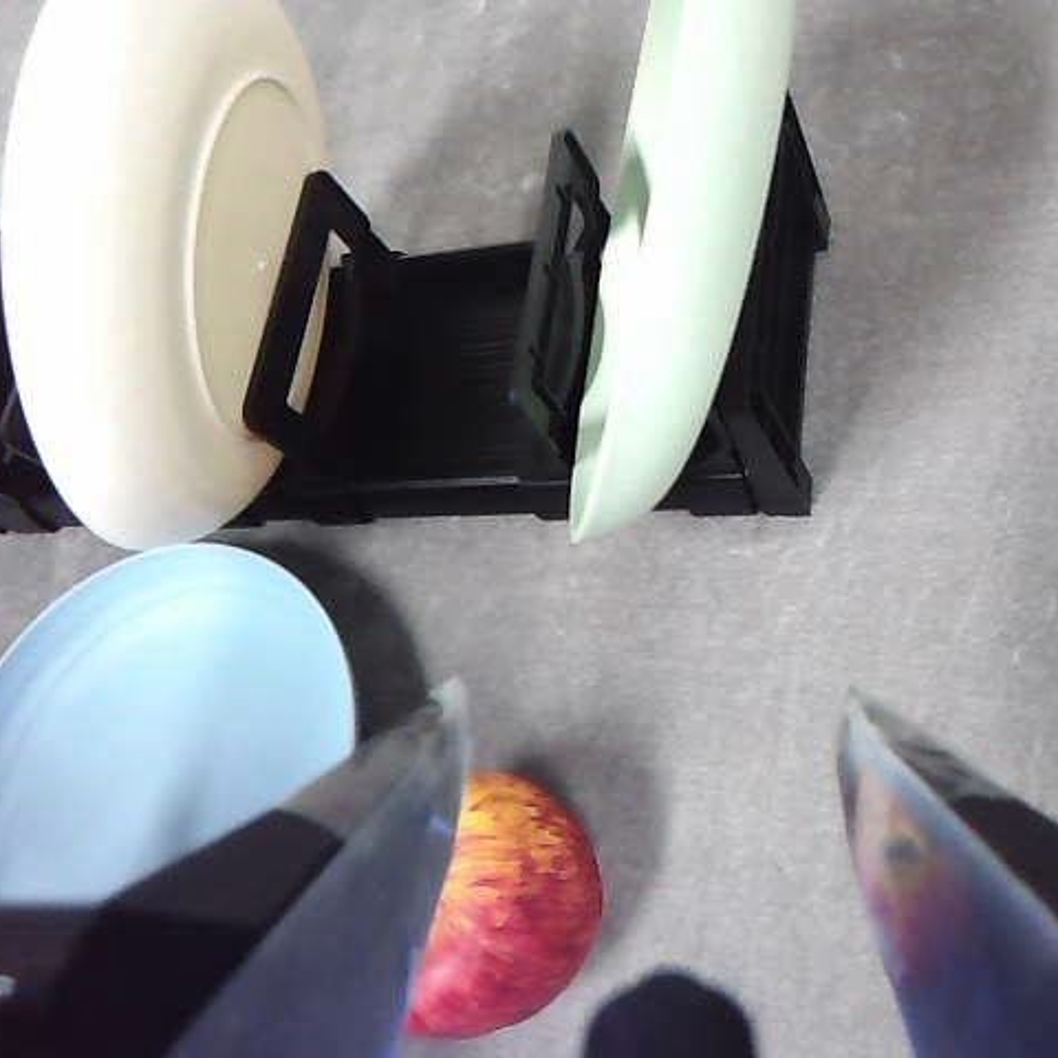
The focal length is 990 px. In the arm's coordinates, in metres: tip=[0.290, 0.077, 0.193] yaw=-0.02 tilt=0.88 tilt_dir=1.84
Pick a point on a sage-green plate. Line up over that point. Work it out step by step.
Sage-green plate: at (682, 245)
Going straight down, the gripper lands at: (851, 883)
Offset right in the image: about -0.002 m
Offset up in the image: about 0.100 m
Image right, in the arm's axes = (cos(yaw), sin(yaw)) = (cos(-0.02), sin(-0.02)) = (1.000, -0.020)
Image up, in the arm's axes = (-sin(yaw), cos(yaw)) = (0.020, 1.000)
Move = offset right * image right + offset up * image up = -0.002 * (1.000, -0.020) + 0.100 * (0.020, 1.000) = (0.000, 0.100) m
Target = tip + move = (0.290, 0.077) + (0.000, 0.100) = (0.290, 0.177) m
Distance to move = sqrt(0.000^2 + 0.100^2) = 0.100 m
Lined up before moving (within 0.02 m)? 0.100 >= 0.02, so no
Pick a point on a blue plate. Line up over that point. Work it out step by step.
Blue plate: at (144, 715)
Going straight down, the gripper lands at: (851, 883)
Offset right in the image: about -0.276 m
Offset up in the image: about 0.071 m
Image right, in the arm's axes = (cos(yaw), sin(yaw)) = (cos(-0.02), sin(-0.02)) = (1.000, -0.020)
Image up, in the arm's axes = (-sin(yaw), cos(yaw)) = (0.020, 1.000)
Move = offset right * image right + offset up * image up = -0.276 * (1.000, -0.020) + 0.071 * (0.020, 1.000) = (-0.275, 0.077) m
Target = tip + move = (0.290, 0.077) + (-0.275, 0.077) = (0.015, 0.154) m
Distance to move = sqrt((-0.275)^2 + 0.077^2) = 0.286 m
Lined up before moving (within 0.02 m)? 0.286 >= 0.02, so no
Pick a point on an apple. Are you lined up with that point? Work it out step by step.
Apple: at (501, 904)
Going straight down, the gripper lands at: (851, 883)
Offset right in the image: about -0.082 m
Offset up in the image: about -0.010 m
Image right, in the arm's axes = (cos(yaw), sin(yaw)) = (cos(-0.02), sin(-0.02)) = (1.000, -0.020)
Image up, in the arm's axes = (-sin(yaw), cos(yaw)) = (0.020, 1.000)
Move = offset right * image right + offset up * image up = -0.082 * (1.000, -0.020) + (-0.010) * (0.020, 1.000) = (-0.082, -0.008) m
Target = tip + move = (0.290, 0.077) + (-0.082, -0.008) = (0.208, 0.069) m
Distance to move = sqrt((-0.082)^2 + (-0.008)^2) = 0.082 m
Lined up (within 0.02 m)? 0.082 >= 0.02, so no
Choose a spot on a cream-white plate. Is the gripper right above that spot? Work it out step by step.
Cream-white plate: at (144, 252)
Going straight down, the gripper lands at: (851, 883)
Offset right in the image: about -0.148 m
Offset up in the image: about 0.140 m
Image right, in the arm's axes = (cos(yaw), sin(yaw)) = (cos(-0.02), sin(-0.02)) = (1.000, -0.020)
Image up, in the arm's axes = (-sin(yaw), cos(yaw)) = (0.020, 1.000)
Move = offset right * image right + offset up * image up = -0.148 * (1.000, -0.020) + 0.140 * (0.020, 1.000) = (-0.145, 0.143) m
Target = tip + move = (0.290, 0.077) + (-0.145, 0.143) = (0.145, 0.220) m
Distance to move = sqrt((-0.145)^2 + 0.143^2) = 0.204 m
Lined up (within 0.02 m)? 0.204 >= 0.02, so no
